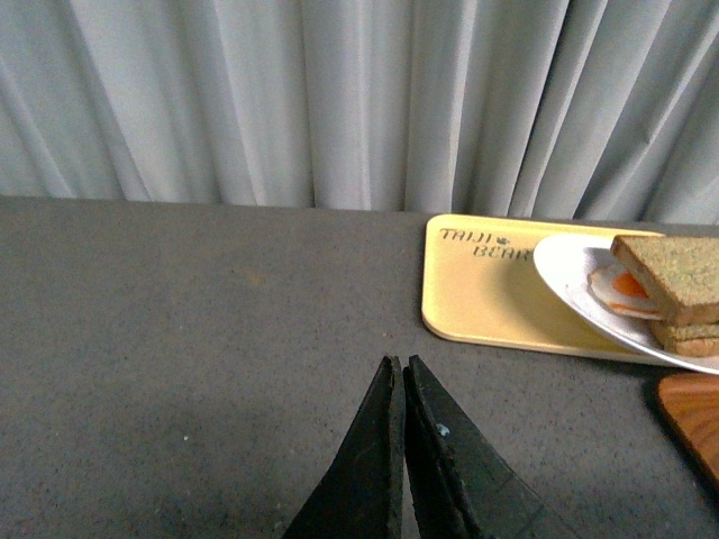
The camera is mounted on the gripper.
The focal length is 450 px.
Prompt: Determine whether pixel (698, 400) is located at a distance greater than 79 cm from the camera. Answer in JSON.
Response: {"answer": false}

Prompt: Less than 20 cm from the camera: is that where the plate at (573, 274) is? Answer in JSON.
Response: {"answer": false}

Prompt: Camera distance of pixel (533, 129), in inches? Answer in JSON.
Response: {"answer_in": 21.2}

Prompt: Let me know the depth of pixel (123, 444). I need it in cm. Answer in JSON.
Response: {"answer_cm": 32.2}

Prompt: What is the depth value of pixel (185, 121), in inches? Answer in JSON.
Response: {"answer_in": 22.8}

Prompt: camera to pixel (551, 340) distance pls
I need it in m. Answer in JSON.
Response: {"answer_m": 0.410}

